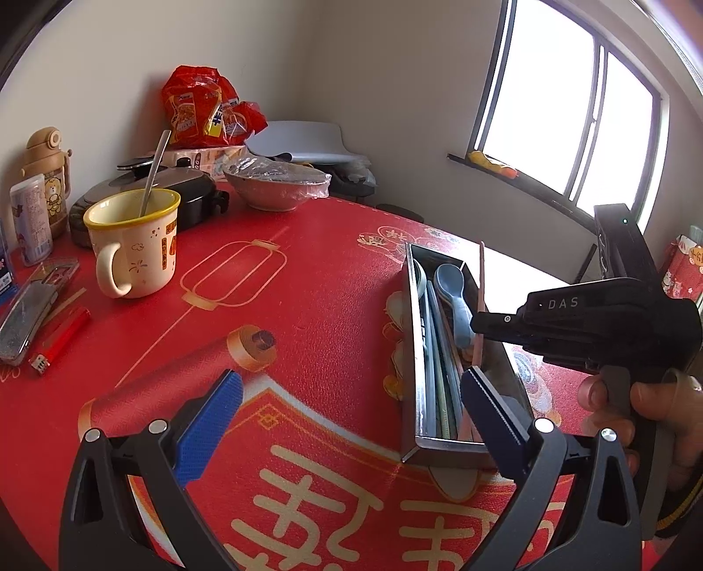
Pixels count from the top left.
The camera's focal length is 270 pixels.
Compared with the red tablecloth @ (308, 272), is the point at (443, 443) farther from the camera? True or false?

false

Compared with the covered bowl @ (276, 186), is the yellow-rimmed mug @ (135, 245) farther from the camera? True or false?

false

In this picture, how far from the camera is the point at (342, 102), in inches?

Approximately 42.0 in.

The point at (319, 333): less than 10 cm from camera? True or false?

false

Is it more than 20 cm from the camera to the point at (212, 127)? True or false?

true

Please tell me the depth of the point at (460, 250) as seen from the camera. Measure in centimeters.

Depth: 51.6 cm.

